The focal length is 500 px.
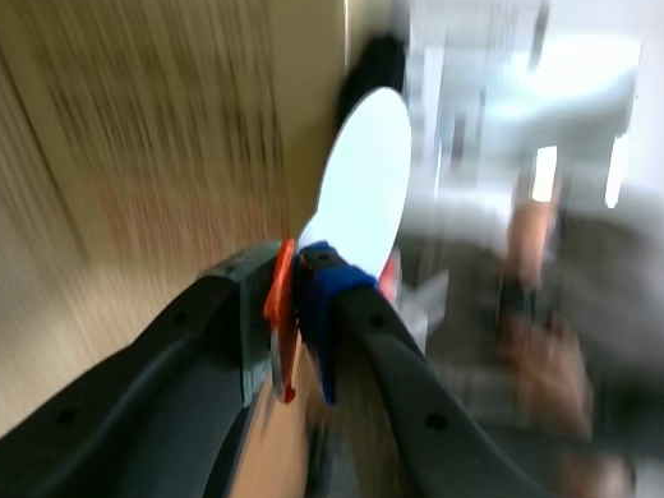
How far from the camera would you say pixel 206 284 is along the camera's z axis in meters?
0.10

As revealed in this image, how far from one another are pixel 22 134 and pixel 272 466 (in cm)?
49.3

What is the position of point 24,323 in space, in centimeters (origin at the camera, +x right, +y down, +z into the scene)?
(-10.4, 2.5, 16.9)

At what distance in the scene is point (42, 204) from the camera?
17.0 centimetres

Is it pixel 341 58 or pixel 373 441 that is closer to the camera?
pixel 373 441

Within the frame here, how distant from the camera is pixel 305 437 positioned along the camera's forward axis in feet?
2.50

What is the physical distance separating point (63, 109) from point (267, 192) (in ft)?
0.22

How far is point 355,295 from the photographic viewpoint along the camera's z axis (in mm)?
95

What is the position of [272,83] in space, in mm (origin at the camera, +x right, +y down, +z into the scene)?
(-16, -43, 131)

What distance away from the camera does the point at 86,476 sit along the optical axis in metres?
0.06

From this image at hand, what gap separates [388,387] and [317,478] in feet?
2.75

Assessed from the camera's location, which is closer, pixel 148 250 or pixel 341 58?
pixel 341 58

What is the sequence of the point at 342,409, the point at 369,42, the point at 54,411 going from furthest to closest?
1. the point at 369,42
2. the point at 342,409
3. the point at 54,411

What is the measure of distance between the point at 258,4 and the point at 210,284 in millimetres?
69

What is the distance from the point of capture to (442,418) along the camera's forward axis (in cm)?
6.5

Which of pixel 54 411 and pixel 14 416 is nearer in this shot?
pixel 54 411

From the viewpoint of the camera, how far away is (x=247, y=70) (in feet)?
0.43

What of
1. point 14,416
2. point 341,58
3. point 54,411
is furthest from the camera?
point 14,416

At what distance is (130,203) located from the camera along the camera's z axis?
0.17 m

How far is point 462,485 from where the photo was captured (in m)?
0.06

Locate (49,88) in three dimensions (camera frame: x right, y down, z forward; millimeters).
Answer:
(-85, -48, 149)

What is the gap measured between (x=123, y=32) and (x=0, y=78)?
0.04 meters

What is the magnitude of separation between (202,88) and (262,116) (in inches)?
0.71
